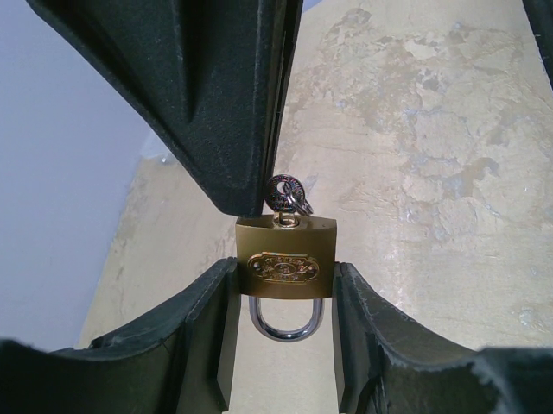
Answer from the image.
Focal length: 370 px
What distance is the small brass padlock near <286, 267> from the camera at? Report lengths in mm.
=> Seen from the camera, the small brass padlock near <286, 267> lies at a depth of 135 millimetres.
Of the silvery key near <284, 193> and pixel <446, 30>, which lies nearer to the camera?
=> When the silvery key near <284, 193> and pixel <446, 30> are compared by distance to the camera, the closer is the silvery key near <284, 193>.
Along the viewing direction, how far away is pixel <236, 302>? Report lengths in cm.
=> In this image, the depth of pixel <236, 302> is roughly 12.8 centimetres.
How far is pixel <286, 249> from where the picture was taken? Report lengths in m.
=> Looking through the camera, pixel <286, 249> is about 0.132 metres away.
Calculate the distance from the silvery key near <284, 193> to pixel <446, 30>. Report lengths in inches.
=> Going straight from the silvery key near <284, 193> to pixel <446, 30> covers 14.4 inches.
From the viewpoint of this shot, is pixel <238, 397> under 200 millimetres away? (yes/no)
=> no
